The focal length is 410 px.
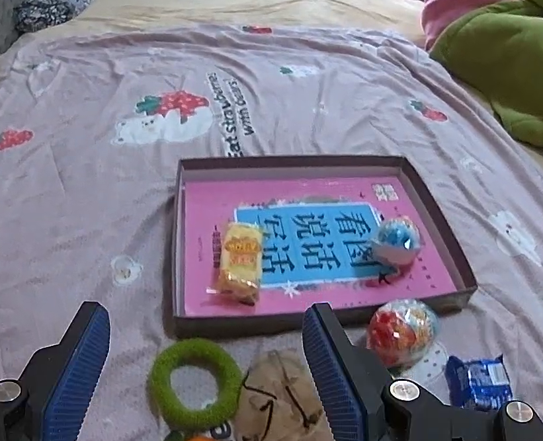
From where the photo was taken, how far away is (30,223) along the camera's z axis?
0.410 m

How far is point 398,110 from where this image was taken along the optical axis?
672mm

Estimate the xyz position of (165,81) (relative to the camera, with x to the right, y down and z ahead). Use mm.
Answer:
(-185, -248, 679)

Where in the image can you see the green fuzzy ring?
(195, 383)

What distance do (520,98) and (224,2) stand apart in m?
0.944

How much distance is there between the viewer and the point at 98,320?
0.349 ft

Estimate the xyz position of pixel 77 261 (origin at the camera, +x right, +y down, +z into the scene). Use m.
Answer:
(-0.197, 0.044, 0.383)

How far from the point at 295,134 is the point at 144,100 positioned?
0.830 ft

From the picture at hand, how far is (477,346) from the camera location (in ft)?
1.171

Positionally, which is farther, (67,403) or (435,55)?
(435,55)

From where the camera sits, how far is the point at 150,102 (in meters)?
0.622

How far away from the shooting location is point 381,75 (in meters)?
0.757

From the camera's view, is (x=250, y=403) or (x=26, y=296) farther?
(x=26, y=296)

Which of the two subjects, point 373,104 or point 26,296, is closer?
point 26,296

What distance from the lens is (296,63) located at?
2.557ft

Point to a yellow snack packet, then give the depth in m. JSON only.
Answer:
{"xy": [241, 264], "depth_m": 0.380}

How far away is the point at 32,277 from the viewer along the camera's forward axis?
0.358m

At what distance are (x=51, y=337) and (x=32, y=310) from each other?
0.128 ft

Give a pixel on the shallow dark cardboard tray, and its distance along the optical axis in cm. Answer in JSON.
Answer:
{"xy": [435, 207], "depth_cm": 46.6}

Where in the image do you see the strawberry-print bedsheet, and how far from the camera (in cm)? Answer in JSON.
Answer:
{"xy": [32, 160], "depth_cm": 49.3}

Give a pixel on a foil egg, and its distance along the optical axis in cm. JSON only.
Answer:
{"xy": [397, 243], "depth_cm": 38.2}

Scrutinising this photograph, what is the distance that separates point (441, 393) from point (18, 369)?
366mm
